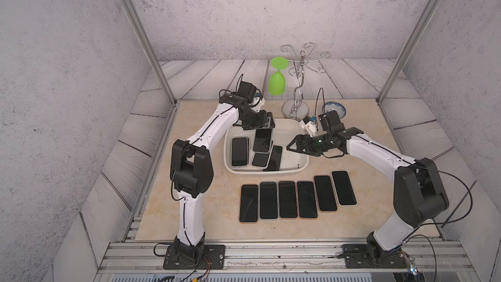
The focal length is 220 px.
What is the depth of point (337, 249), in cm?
77.2
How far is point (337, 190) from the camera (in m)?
0.879
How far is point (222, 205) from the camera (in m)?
0.867
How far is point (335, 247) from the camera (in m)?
0.778
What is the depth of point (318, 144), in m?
0.774
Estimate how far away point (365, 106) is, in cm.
122.4
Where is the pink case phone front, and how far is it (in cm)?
(305, 206), 84.9 cm
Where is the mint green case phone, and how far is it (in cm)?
(240, 150), 98.3 cm
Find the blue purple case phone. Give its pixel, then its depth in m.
(344, 189), 0.901 m
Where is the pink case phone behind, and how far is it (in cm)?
(286, 191), 88.7 cm
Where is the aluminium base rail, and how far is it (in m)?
(286, 258), 0.759 m
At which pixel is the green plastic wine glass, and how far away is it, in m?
(276, 86), 0.994 m
